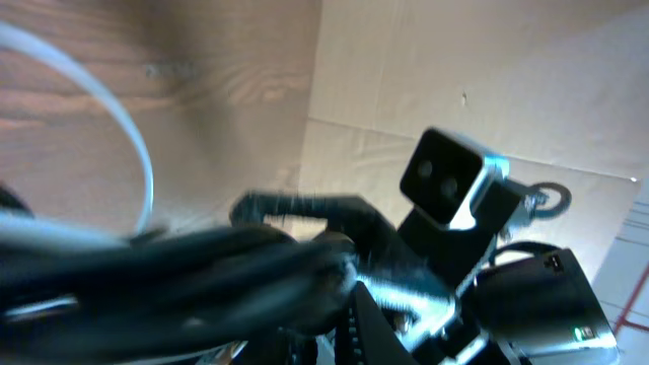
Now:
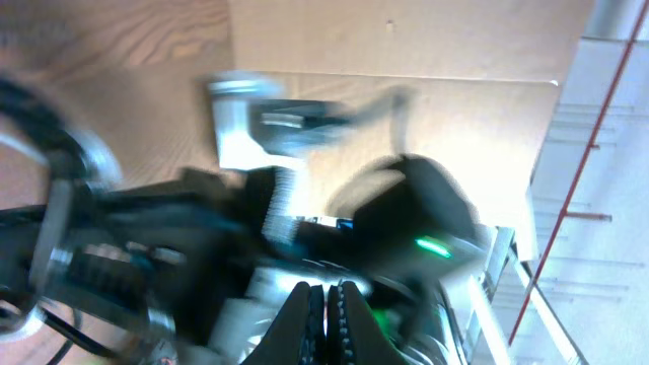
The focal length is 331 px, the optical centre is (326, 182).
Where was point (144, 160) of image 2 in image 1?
[218, 188]
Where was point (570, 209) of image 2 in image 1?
[631, 318]
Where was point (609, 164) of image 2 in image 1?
out of view
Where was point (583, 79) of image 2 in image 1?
out of view
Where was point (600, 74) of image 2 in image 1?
out of view
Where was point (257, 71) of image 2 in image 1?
[327, 122]
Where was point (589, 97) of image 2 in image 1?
out of view
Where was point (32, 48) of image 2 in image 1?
[165, 80]
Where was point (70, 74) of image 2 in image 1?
[184, 104]
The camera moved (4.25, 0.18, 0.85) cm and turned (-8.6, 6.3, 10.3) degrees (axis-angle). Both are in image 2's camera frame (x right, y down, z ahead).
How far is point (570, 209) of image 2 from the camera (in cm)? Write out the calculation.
In image 1: (631, 318)
Lens distortion: small
With the camera's turn undone = (631, 318) rotated by (8.6, -6.3, -10.3) degrees = (573, 208)
Shift in x = 573 − 570 = 3 px, too small to triangulate
Estimated depth ≈ 273.5 cm
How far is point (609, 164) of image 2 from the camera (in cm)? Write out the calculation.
In image 1: out of view, so can't triangulate
Estimated depth ≈ 253.4 cm
